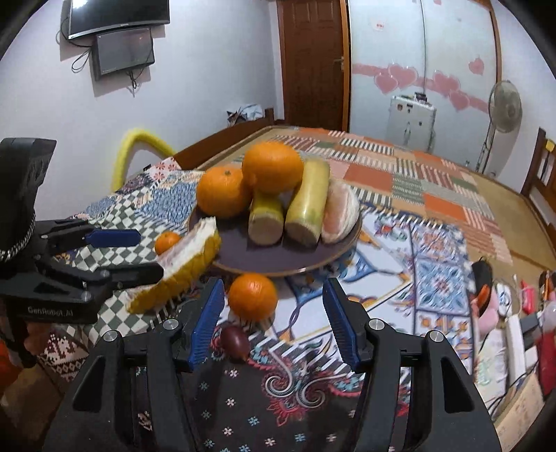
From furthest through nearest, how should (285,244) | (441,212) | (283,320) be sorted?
1. (441,212)
2. (285,244)
3. (283,320)

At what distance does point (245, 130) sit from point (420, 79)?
1.600 meters

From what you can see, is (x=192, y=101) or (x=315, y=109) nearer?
(x=192, y=101)

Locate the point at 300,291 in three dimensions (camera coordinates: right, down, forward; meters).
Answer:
(0.025, 0.052, 0.177)

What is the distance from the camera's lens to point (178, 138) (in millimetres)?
1364

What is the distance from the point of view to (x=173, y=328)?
2.72 inches

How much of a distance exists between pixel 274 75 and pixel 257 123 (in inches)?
67.01

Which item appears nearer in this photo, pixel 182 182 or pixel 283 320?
pixel 283 320

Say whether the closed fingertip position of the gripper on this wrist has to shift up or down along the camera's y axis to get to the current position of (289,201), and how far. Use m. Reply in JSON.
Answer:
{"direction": "up", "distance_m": 0.066}

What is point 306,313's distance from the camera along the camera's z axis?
160 mm

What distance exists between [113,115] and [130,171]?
376 millimetres

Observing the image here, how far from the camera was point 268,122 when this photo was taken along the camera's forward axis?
4.201ft

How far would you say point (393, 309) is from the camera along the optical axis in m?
0.154

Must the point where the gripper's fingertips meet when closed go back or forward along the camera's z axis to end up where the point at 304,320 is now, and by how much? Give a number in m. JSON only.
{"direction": "forward", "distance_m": 0.027}

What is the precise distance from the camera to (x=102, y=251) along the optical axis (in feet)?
0.747

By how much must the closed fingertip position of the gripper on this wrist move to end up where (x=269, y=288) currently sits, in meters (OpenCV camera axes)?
(-0.002, 0.004, 0.016)

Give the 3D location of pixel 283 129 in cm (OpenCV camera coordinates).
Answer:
(7.4, -63.0, 122.9)

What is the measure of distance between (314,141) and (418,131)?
0.927 metres

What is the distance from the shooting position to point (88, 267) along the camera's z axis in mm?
203

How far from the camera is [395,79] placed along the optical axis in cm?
128.2

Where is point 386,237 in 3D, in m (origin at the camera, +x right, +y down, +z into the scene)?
(0.132, 0.008, 0.221)

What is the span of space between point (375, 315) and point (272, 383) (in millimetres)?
98

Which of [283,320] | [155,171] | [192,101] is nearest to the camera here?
[283,320]

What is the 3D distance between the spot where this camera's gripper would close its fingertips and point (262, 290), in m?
0.015

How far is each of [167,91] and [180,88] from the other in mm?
128

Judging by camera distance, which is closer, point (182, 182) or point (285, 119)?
point (182, 182)

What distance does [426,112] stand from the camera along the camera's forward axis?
1.061 meters
